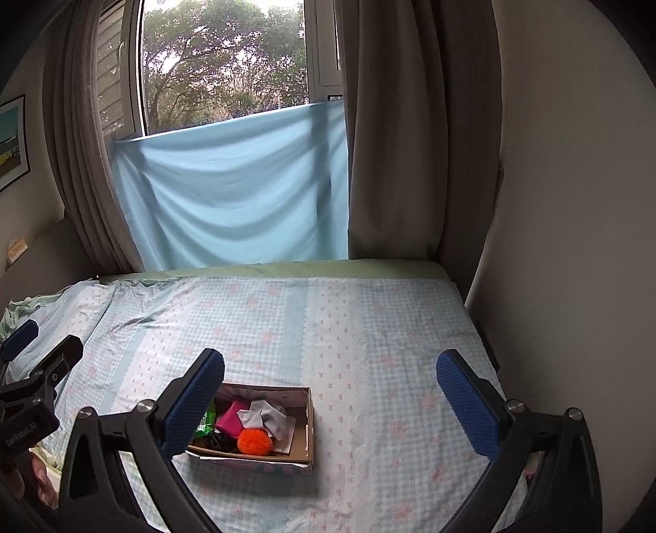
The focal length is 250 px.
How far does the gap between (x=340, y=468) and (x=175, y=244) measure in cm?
128.8

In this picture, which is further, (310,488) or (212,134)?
(212,134)

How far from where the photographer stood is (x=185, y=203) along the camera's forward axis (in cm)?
103.8

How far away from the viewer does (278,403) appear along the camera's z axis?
51.4cm

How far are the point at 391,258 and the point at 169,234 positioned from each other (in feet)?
3.70

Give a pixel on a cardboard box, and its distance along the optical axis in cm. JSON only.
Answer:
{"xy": [308, 427], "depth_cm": 41.9}

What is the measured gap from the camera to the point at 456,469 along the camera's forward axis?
0.36 meters

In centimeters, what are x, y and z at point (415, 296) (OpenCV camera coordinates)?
(28.1, 6.0, 78.6)

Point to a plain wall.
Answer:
(574, 246)

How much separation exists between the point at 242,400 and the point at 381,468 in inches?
13.35

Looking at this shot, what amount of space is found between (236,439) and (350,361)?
344 mm

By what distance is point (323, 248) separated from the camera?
121.4 cm

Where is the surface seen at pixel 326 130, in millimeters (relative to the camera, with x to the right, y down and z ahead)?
(-7, -597, 896)

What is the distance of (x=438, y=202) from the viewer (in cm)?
81.0

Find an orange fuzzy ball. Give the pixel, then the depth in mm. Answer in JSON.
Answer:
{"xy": [254, 442], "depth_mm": 410}

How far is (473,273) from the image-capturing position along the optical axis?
3.069ft

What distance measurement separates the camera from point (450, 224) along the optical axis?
2.825 feet

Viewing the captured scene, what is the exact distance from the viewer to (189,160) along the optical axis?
0.92 metres

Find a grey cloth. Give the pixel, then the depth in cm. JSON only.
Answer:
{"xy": [265, 418], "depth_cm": 45.8}

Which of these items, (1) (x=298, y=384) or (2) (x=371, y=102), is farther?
(2) (x=371, y=102)

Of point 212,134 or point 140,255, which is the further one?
point 140,255
